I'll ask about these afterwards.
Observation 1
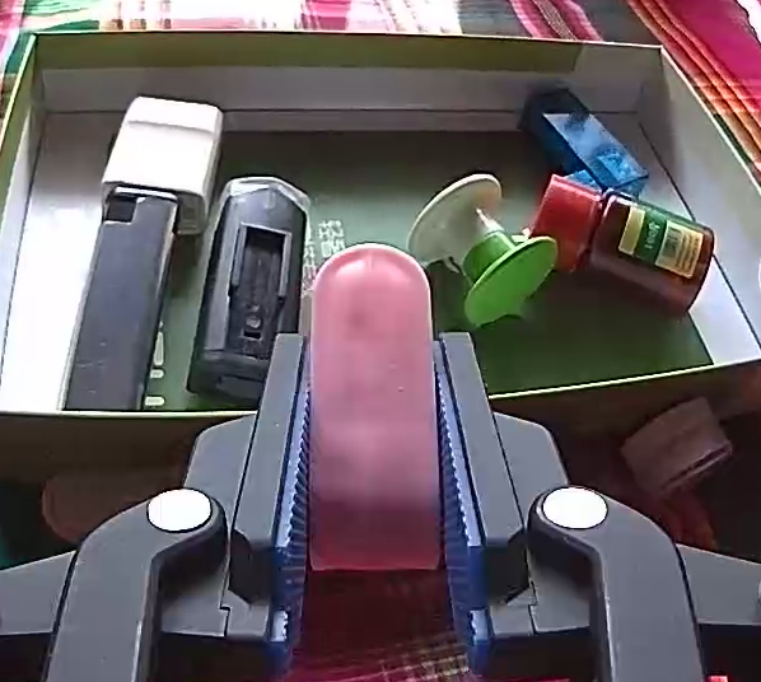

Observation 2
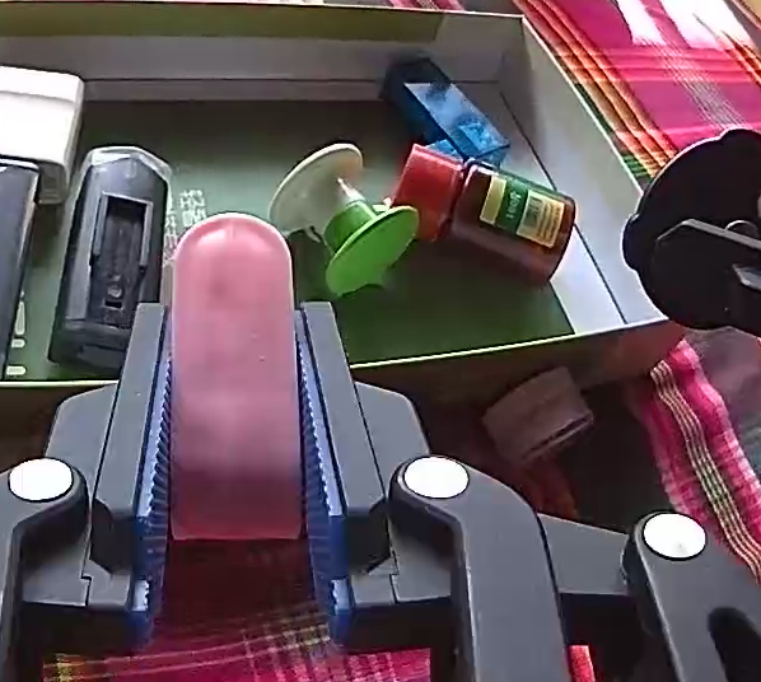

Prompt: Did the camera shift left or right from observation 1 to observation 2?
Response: Right.

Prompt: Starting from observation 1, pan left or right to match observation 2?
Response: Right.

